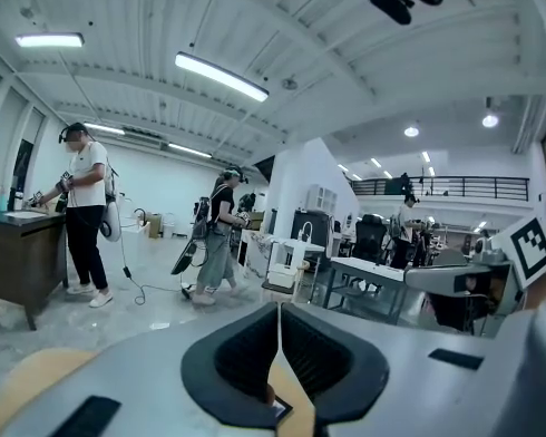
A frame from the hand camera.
distance camera point (145, 161)
Give it in meters. Answer in JSON. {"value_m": 3.95}
Say which is more distant from the camera: point (396, 310) or point (328, 171). Answer in JSON. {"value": "point (328, 171)"}
Point (396, 310) from point (283, 128), distance, in meters? Answer in JSON. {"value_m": 3.35}
